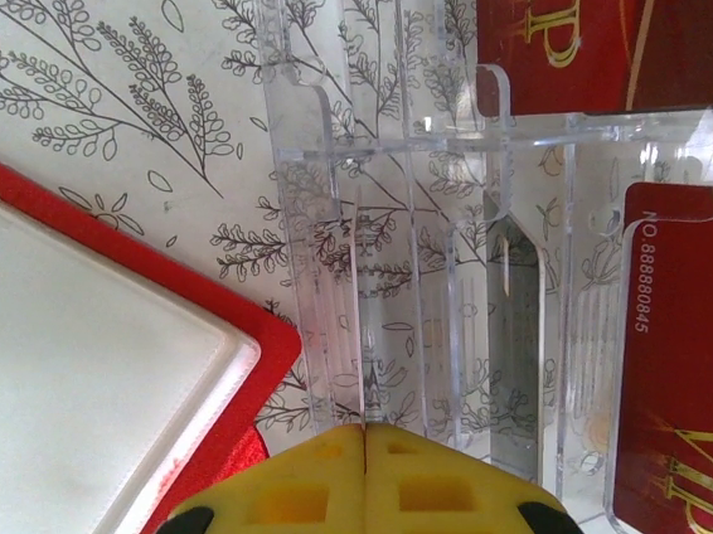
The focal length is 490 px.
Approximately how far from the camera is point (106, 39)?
10.5 cm

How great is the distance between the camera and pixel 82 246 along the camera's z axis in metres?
0.11

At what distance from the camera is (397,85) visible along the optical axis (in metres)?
0.13

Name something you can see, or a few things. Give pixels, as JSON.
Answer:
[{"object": "clear plastic tray", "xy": [430, 210]}]

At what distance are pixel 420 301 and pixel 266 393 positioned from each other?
51 mm

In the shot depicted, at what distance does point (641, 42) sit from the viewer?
77mm

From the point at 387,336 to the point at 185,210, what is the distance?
0.07 meters

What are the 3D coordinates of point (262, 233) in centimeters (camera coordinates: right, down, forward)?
(-2.4, -0.9, 12.7)

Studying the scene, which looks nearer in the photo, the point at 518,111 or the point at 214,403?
the point at 518,111

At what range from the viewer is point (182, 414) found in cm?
13.2

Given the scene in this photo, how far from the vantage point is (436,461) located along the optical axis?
2.93 inches

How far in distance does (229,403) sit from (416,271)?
0.207ft

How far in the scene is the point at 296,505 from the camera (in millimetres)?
72

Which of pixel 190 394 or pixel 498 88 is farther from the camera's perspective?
pixel 190 394

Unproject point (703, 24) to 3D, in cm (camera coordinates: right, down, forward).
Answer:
(5.1, -3.6, 7.1)

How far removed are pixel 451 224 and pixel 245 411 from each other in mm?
78

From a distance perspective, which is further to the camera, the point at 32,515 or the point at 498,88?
the point at 32,515

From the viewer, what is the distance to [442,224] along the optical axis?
143 mm
